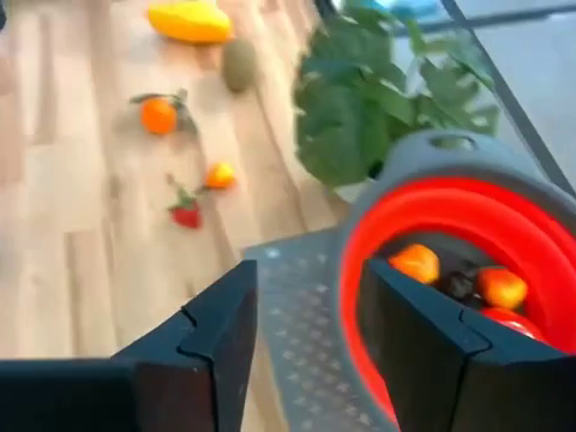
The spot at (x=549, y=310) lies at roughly 282 mm from the camera.
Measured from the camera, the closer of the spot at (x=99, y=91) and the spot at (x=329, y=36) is the spot at (x=329, y=36).
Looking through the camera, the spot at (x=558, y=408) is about 43 mm away.
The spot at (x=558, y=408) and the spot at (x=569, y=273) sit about 286 mm from each other.
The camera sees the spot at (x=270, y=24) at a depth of 607 mm.
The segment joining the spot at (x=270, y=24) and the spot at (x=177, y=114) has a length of 221 mm.
